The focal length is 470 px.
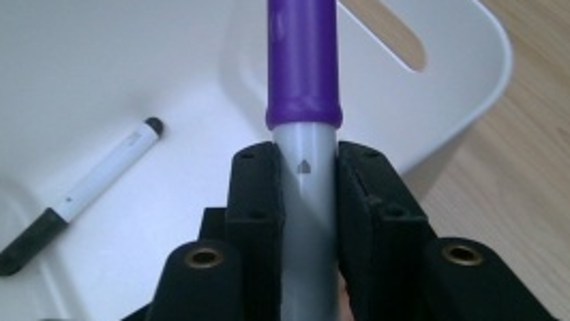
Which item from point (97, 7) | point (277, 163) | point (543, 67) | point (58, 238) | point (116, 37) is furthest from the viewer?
point (543, 67)

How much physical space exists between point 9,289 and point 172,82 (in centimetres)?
16.1

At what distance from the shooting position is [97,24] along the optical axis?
0.25 m

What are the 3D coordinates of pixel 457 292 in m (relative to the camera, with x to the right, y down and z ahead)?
(0.023, 0.017, 0.063)

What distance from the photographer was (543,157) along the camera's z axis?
311 mm

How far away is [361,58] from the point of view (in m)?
0.27

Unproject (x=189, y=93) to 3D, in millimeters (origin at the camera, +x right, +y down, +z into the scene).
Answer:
(-68, -48, 327)

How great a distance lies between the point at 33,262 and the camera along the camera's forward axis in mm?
278

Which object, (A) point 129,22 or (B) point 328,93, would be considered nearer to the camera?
(B) point 328,93

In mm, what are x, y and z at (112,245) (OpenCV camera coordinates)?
(-107, 52, 285)

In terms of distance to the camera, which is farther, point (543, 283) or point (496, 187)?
point (496, 187)

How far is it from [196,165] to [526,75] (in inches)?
9.59

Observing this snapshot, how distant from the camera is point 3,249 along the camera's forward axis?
0.893 feet

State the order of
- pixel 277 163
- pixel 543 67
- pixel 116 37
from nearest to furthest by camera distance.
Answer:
1. pixel 277 163
2. pixel 116 37
3. pixel 543 67

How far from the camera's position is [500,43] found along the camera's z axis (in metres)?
0.17

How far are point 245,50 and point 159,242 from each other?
144 millimetres

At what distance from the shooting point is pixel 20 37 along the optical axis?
22.8cm

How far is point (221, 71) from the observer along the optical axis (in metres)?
0.33

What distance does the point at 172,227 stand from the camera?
28.9 cm

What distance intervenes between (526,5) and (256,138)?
0.24 m

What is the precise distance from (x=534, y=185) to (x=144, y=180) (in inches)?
9.86

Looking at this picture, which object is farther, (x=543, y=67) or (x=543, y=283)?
(x=543, y=67)

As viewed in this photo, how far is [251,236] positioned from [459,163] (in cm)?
26.6
